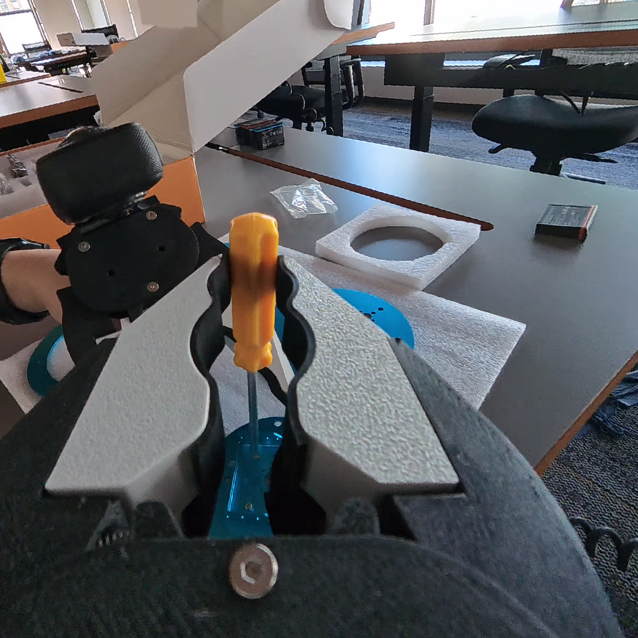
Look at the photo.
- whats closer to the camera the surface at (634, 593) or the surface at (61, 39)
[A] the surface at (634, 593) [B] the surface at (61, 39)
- [A] the surface at (634, 593)
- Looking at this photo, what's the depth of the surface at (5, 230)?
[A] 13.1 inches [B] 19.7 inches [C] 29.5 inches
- [A] 13.1 inches
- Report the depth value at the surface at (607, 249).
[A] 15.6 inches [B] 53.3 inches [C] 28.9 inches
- [A] 15.6 inches
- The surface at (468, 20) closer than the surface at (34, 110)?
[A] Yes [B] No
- [B] No
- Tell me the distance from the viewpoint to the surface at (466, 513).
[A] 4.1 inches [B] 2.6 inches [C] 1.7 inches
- [B] 2.6 inches
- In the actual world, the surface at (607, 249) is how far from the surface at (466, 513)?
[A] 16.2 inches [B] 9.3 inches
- [A] 16.2 inches
